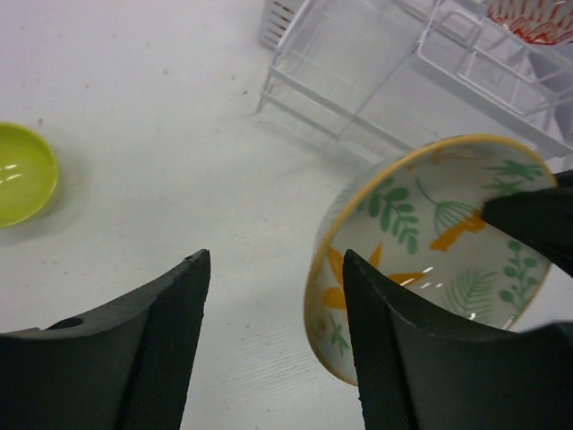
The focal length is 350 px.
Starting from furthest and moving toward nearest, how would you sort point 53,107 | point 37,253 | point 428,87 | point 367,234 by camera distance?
point 428,87, point 53,107, point 37,253, point 367,234

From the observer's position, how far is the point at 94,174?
16.39 inches

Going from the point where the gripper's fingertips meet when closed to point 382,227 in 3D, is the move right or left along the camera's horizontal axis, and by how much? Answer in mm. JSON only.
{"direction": "right", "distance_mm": 54}

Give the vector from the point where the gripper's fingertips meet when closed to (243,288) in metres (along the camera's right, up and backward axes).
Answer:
(-0.052, -0.063, -0.280)

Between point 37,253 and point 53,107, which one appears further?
point 53,107

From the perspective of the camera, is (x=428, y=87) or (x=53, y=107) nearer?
(x=53, y=107)

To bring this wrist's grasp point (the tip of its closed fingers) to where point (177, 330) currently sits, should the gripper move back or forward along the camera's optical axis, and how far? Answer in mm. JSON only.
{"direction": "back", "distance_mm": 40}

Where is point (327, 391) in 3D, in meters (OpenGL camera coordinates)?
(0.043, -0.213, -0.425)

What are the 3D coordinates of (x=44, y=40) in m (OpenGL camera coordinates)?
(-0.314, 0.224, -0.437)

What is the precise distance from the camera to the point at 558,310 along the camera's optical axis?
0.53m

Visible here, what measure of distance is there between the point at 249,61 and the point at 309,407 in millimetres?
467

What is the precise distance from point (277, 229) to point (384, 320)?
36.9cm

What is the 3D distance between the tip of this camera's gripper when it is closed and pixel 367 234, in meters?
0.06

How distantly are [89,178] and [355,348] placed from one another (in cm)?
40.4

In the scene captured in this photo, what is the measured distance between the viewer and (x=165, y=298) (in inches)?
3.88

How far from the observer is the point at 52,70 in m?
0.43

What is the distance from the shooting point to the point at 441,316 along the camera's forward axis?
0.08 meters

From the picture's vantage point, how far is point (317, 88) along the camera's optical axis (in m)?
0.51

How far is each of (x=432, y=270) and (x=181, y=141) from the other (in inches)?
14.34

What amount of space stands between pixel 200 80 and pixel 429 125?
0.35 meters

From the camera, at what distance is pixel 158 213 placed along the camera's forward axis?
425 mm

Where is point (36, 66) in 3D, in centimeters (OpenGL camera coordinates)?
(-31.7, 18.7, -42.8)

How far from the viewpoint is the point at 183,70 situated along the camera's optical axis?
0.47 meters

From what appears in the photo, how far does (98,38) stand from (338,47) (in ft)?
1.11

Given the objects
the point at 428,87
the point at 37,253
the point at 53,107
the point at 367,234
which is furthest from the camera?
the point at 428,87

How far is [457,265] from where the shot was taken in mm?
185

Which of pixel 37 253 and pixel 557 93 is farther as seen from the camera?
pixel 557 93
